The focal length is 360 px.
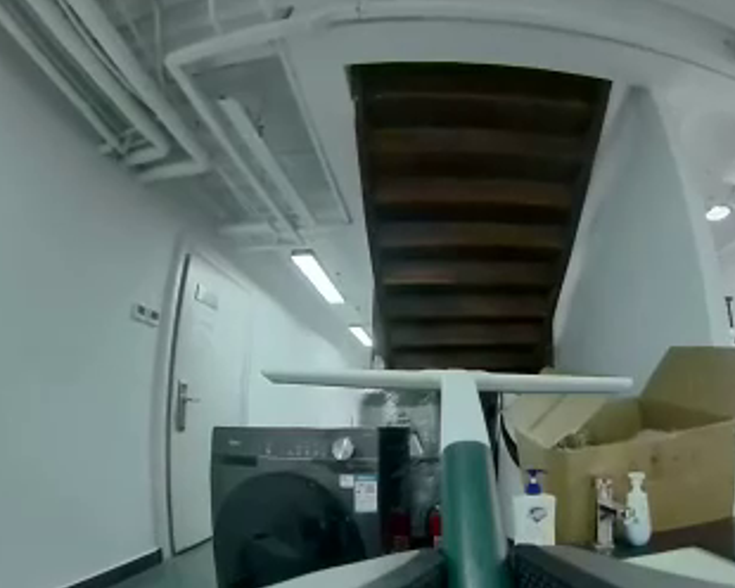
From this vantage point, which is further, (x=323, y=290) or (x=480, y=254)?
(x=323, y=290)

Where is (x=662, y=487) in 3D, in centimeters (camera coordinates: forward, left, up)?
(57.2, -69.0, -44.1)

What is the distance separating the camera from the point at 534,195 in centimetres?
189.8

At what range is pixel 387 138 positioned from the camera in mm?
1884

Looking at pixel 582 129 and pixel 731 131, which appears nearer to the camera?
pixel 582 129

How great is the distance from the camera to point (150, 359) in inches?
83.73

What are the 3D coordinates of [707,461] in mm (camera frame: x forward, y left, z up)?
(553, -825, -380)

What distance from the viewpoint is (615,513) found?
1.663 ft

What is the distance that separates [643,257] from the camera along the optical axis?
1364 mm

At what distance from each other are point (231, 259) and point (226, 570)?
2.513 meters

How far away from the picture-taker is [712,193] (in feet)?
12.230

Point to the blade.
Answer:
(446, 382)

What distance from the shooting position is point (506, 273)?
7.288ft

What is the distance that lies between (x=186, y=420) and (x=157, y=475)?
41.6cm

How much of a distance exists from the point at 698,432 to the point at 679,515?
226 mm

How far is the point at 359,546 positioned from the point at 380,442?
0.309 m

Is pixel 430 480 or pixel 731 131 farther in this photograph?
pixel 731 131

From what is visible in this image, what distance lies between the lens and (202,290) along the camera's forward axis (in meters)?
2.686
